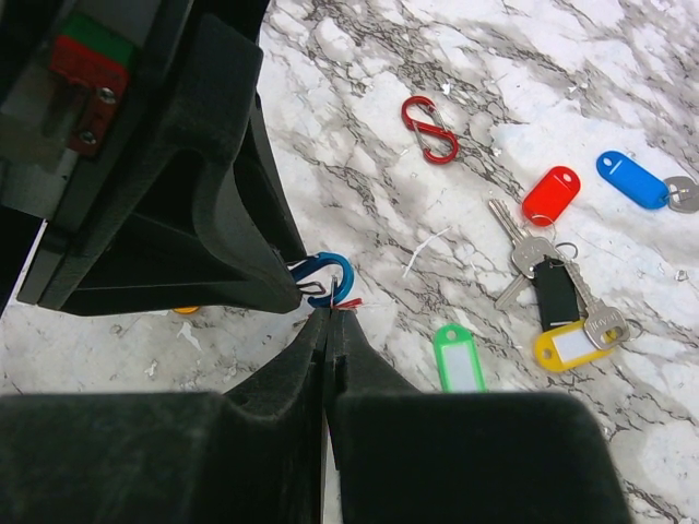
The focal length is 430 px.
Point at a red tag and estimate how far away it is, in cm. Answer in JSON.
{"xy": [557, 190], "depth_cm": 26.2}
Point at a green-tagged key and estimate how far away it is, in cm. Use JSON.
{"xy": [454, 346], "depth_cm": 23.5}
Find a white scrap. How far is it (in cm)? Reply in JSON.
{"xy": [445, 229], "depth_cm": 25.6}
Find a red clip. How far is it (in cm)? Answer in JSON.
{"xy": [440, 131], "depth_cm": 26.8}
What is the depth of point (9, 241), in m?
0.101
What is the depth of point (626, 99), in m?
0.287
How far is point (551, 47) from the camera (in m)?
0.298
